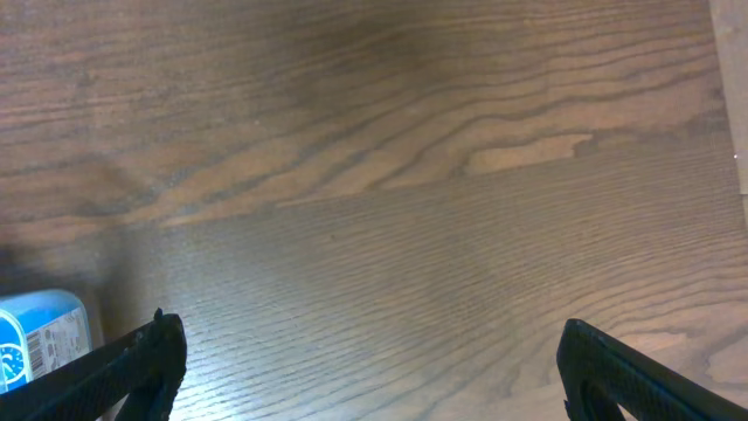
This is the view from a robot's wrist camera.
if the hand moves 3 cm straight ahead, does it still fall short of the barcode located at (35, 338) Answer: yep
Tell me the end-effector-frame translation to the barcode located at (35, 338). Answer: left: 6.9 in; down: 2.8 in; forward: 3.0 in
